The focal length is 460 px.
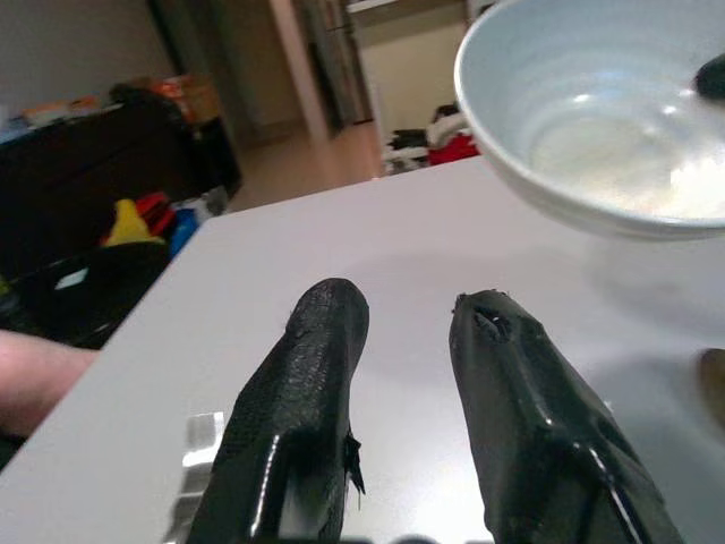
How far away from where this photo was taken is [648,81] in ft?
0.726

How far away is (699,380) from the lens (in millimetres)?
242

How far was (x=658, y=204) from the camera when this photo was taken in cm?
19.9

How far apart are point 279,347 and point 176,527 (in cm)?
23.3

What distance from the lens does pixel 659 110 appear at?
21.9cm

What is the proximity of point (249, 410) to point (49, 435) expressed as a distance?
37.6cm

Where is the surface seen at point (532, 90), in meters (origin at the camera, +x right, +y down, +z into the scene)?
(0.081, -0.090, 0.225)

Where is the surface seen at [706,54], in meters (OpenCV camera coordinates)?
(0.155, -0.101, 0.210)

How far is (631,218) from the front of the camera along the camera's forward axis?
0.148m

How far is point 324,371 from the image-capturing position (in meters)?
0.066

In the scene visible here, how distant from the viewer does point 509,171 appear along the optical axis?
0.165 meters

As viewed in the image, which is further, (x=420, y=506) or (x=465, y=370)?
(x=420, y=506)

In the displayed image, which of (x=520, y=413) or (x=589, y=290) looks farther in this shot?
(x=589, y=290)

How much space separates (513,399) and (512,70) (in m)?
0.200

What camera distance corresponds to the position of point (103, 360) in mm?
420

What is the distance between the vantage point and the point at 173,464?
28.7 centimetres

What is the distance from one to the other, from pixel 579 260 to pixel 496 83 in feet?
0.657

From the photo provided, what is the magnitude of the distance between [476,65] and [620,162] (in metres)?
0.081

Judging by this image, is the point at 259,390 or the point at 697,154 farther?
the point at 697,154

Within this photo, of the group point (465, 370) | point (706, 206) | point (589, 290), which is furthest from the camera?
point (589, 290)

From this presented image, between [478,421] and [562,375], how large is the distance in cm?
1.8

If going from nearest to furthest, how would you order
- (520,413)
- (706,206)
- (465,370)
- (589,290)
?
(520,413) → (465,370) → (706,206) → (589,290)

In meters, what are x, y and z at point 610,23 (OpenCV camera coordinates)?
(0.115, -0.119, 0.217)
